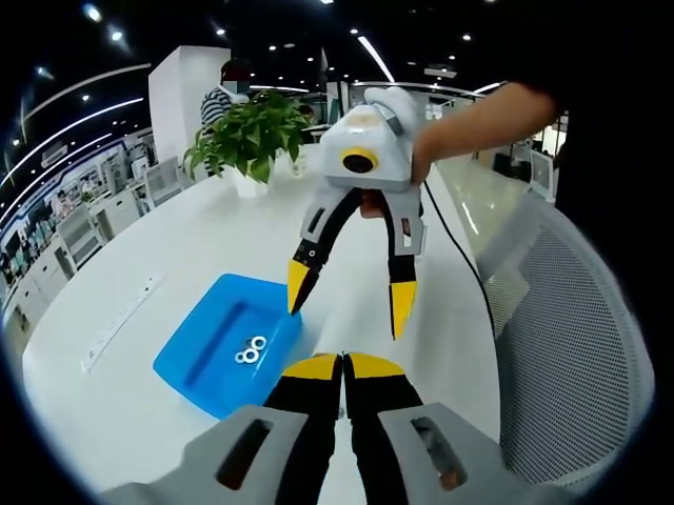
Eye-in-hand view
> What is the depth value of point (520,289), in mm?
249 millimetres
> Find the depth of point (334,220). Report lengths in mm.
205 millimetres
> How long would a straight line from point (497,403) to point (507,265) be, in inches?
9.1 inches
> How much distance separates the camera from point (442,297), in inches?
11.6 inches
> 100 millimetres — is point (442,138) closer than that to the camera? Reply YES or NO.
NO
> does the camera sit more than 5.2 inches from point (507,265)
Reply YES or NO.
YES
